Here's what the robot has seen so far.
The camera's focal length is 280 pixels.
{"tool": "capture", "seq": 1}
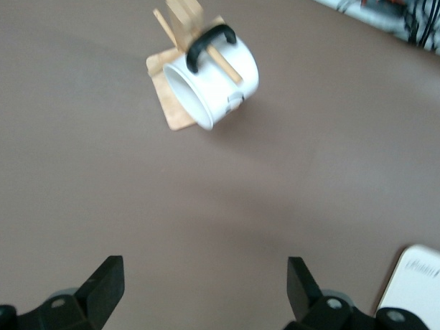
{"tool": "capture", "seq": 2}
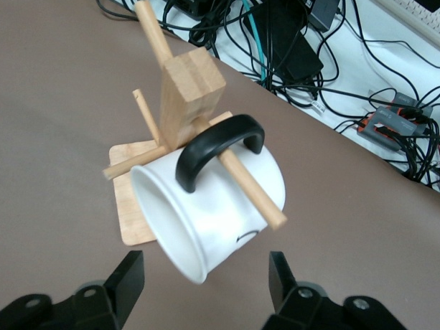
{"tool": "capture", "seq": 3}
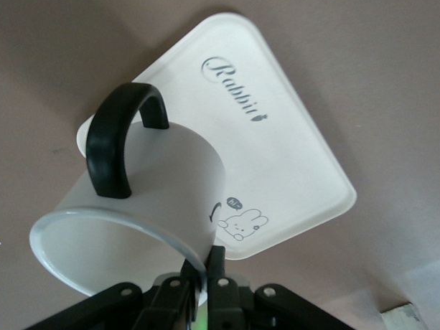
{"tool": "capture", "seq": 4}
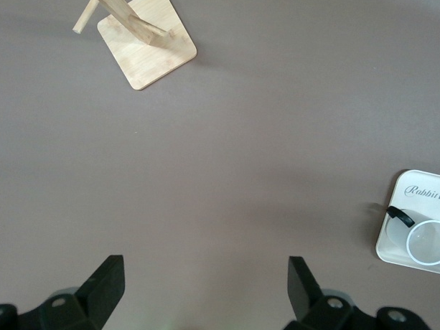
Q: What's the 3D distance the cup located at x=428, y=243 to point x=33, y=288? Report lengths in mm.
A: 918mm
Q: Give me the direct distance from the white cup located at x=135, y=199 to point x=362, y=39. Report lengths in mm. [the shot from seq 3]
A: 253mm
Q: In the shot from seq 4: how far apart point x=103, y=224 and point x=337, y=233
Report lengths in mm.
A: 550mm
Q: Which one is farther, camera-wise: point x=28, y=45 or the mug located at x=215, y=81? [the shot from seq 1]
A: point x=28, y=45
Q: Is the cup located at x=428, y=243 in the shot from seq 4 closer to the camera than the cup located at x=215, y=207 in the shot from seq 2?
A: no
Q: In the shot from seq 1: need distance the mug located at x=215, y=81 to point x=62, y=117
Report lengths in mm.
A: 428mm
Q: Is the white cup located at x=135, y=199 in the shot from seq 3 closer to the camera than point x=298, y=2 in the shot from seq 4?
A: yes
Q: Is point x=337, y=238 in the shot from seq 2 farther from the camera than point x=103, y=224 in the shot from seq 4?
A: no
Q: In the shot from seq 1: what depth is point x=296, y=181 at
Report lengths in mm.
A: 631mm
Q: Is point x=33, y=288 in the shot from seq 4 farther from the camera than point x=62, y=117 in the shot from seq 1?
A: yes
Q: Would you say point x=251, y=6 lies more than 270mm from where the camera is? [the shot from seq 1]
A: yes
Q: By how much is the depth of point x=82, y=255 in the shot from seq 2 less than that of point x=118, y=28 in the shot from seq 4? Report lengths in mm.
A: 178mm
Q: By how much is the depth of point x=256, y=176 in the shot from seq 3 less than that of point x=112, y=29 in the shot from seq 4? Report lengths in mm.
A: 244mm
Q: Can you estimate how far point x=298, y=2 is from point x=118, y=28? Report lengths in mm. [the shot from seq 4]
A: 383mm
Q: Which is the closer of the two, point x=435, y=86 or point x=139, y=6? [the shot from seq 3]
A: point x=139, y=6
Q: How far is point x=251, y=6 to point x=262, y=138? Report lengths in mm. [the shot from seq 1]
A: 287mm
